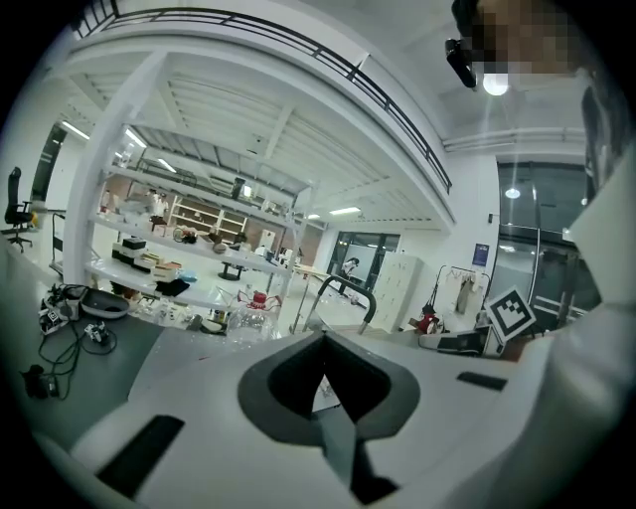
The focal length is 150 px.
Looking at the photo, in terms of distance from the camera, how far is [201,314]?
4.394 ft

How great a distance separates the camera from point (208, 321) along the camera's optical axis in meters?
1.255

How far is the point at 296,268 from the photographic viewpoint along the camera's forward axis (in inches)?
134.02

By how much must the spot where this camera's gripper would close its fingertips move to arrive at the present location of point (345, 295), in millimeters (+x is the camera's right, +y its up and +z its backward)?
(778, -1250, -4792)

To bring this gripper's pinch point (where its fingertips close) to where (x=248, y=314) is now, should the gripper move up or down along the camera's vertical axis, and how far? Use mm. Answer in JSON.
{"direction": "down", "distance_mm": 196}

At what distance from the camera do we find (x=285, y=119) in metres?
1.437

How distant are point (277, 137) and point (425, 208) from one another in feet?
9.002

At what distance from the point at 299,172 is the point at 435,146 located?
3.309 metres

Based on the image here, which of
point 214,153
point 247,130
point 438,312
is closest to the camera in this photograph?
point 214,153

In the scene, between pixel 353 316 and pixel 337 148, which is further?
pixel 353 316

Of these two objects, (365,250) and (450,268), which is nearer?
(450,268)

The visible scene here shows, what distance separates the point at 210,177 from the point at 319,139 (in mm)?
4249

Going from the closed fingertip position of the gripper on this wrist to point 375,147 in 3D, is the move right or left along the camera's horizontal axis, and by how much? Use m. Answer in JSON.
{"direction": "right", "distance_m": 0.613}

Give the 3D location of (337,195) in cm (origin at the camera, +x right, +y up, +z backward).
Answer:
(39.0, 154.9, -360.2)

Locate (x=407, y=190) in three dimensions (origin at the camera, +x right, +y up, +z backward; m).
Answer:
(1.371, 1.063, -2.091)

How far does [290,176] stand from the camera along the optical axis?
46.58 inches

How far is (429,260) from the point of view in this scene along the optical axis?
309.1 cm

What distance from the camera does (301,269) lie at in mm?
3490

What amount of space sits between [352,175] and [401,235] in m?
2.254

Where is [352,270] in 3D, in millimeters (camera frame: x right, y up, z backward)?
(1086, -502, -5276)

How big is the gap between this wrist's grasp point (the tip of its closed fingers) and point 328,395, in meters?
0.951

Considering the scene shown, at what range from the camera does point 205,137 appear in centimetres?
78.9

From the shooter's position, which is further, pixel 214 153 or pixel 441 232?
pixel 441 232

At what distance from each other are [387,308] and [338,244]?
2.860m

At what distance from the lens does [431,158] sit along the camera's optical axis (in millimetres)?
2326

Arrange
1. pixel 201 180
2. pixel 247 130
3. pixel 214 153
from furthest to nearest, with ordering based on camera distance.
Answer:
pixel 201 180
pixel 247 130
pixel 214 153

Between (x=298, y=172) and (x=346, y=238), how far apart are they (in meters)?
2.885
